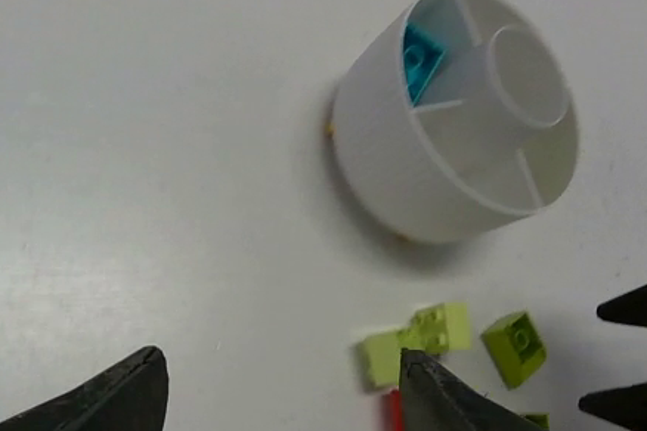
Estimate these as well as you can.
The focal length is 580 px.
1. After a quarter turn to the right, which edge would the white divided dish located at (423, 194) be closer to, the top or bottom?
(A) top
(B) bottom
B
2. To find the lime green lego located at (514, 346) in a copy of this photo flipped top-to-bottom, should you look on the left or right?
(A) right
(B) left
A
